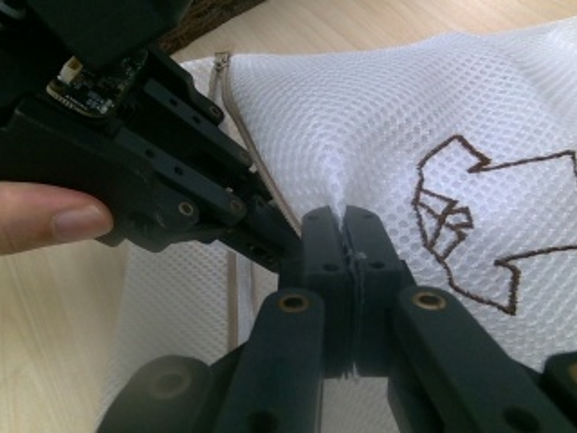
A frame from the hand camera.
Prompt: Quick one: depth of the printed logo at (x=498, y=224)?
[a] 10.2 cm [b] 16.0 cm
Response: b

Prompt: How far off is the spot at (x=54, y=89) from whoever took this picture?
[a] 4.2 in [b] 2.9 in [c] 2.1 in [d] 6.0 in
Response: a

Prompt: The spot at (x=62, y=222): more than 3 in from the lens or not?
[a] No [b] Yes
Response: b

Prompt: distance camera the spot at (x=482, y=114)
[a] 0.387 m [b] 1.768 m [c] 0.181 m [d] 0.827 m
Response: c

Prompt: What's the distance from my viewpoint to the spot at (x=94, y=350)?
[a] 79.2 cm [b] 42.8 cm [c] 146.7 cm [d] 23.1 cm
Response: d

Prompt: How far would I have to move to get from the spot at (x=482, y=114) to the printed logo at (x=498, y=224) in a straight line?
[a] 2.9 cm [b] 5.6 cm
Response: b

